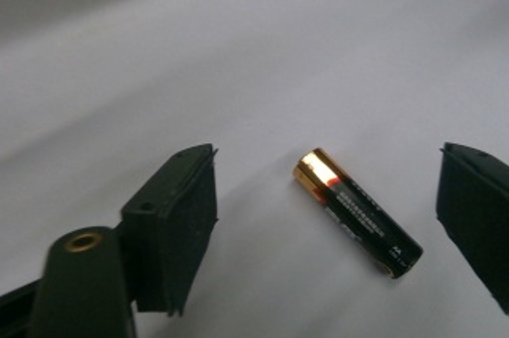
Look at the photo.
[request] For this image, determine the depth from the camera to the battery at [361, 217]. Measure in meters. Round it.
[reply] 0.12 meters
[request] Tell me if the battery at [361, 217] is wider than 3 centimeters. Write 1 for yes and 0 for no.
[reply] 0
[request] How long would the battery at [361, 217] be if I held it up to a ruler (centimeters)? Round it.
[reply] 5 centimeters
